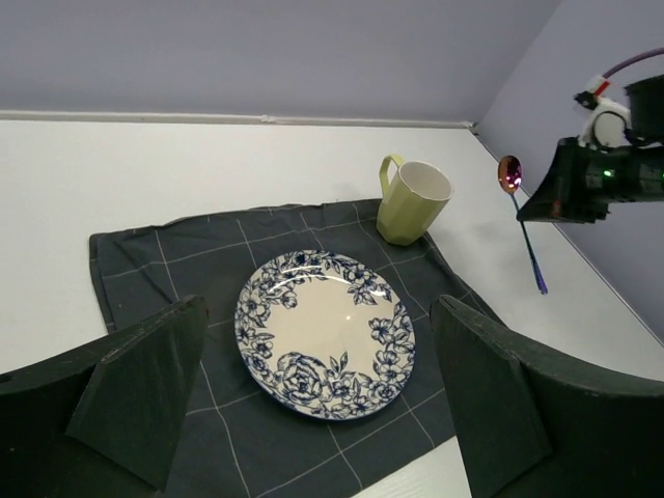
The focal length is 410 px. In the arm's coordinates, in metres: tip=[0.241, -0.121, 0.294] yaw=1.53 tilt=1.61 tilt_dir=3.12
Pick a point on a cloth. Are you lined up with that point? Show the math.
Cloth: pixel (245, 446)
Going straight down, the gripper lands at: (231, 479)
Offset right in the picture ≈ 0.009 m
Offset up in the picture ≈ 0.029 m
Picture right, in the arm's axes = (cos(yaw), sin(yaw)) = (cos(1.53), sin(1.53)) = (0.041, 0.999)
Picture up, in the arm's axes = (-sin(yaw), cos(yaw)) = (-0.999, 0.041)
Move = offset right × picture right + offset up × picture up = 0.009 × (0.041, 0.999) + 0.029 × (-0.999, 0.041) = (-0.029, 0.010) m
Target = tip + move = (0.241, -0.121) + (-0.029, 0.010) = (0.212, -0.111) m
Distance to move = √((-0.029)² + 0.010²) = 0.031 m
Lined up (within 0.02 m)? 0.031 ≥ 0.02, so no
